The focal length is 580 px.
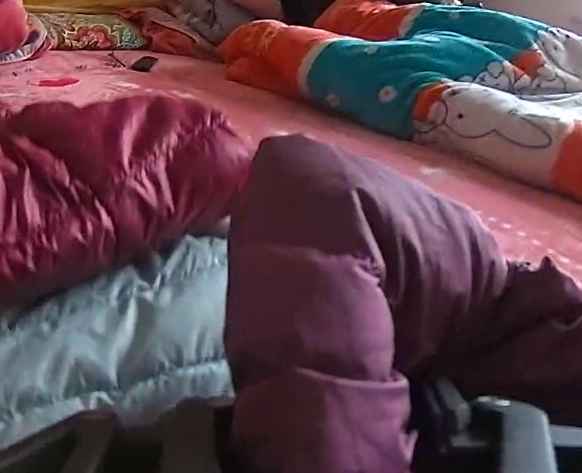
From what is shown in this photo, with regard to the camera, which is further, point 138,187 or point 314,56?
point 314,56

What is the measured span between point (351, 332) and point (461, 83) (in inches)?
30.10

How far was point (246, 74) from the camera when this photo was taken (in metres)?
1.026

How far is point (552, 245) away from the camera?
494 millimetres

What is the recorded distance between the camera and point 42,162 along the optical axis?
0.184m

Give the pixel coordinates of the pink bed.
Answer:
[519, 208]

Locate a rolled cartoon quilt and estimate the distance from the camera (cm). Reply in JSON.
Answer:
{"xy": [519, 107], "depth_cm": 72.5}

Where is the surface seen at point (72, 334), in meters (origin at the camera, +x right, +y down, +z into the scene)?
(-0.068, 0.030, 0.170)

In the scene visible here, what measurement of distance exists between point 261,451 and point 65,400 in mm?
83

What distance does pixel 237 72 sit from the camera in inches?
41.09

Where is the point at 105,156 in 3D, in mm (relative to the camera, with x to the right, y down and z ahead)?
(-66, -28, 200)

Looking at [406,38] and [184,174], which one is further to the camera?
[406,38]

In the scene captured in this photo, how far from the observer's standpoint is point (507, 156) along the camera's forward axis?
27.91 inches

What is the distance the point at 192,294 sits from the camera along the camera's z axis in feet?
0.669

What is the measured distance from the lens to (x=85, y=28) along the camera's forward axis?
1.157m

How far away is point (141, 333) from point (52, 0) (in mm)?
1349

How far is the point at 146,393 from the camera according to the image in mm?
161

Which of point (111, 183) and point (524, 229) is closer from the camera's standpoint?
point (111, 183)

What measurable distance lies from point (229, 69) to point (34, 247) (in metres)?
0.956
